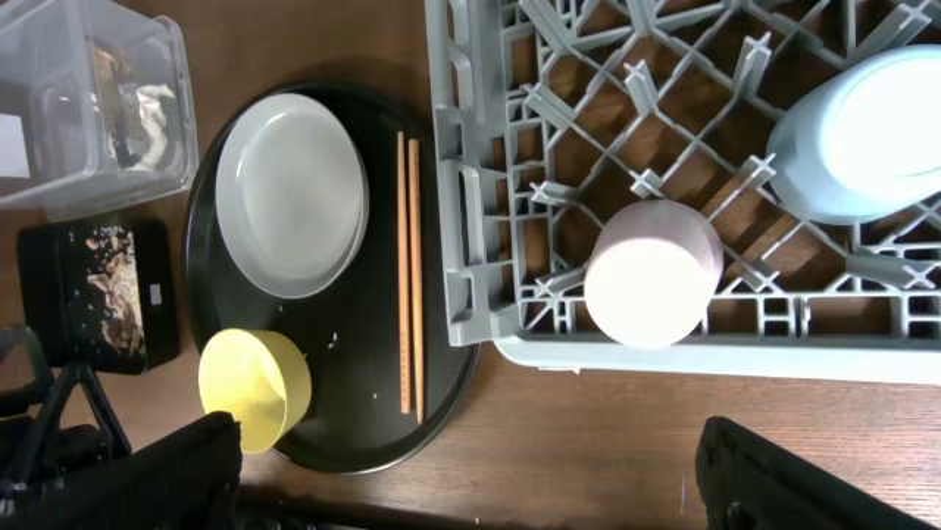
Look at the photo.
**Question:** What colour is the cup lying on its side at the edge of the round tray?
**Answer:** Pale yellow

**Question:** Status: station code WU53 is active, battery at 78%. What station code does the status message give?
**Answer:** WU53

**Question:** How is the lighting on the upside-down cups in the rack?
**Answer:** Their upturned bases are brightly lit and look almost washed out to white.

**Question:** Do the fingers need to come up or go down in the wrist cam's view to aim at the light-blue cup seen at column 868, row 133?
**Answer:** Up.

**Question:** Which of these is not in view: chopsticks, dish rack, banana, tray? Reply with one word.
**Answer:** Banana

